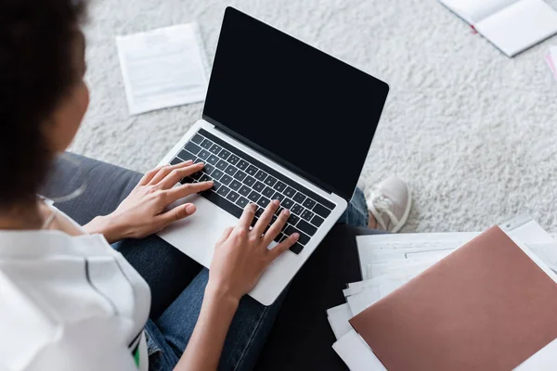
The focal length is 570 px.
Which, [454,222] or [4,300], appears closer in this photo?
[4,300]

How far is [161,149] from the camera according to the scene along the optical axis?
1.56 m

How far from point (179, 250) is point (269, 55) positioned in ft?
1.16

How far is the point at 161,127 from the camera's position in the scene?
1.59 m

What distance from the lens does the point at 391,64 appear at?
5.27 ft

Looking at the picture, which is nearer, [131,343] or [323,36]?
[131,343]

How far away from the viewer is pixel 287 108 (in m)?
0.92

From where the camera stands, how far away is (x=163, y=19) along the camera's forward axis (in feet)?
5.78

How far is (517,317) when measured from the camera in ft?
2.67

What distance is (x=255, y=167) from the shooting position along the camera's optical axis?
0.99 m

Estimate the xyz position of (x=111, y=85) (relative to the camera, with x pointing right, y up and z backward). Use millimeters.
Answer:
(-483, 289, -1661)

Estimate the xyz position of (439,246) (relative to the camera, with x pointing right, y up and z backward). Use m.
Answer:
(0.27, -0.10, -0.96)

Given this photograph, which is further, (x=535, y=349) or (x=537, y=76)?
(x=537, y=76)

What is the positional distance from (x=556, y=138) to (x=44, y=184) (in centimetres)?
131

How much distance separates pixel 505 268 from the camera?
851mm

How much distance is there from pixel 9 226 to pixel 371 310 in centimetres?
52

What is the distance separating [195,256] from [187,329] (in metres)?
0.12

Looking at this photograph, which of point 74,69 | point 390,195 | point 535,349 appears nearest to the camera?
point 74,69

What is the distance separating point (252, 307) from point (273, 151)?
268mm

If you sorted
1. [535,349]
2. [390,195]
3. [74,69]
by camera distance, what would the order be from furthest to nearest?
1. [390,195]
2. [535,349]
3. [74,69]

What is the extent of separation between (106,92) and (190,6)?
38cm

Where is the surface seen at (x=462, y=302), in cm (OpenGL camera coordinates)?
(27, -17, -84)

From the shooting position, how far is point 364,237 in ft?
3.18
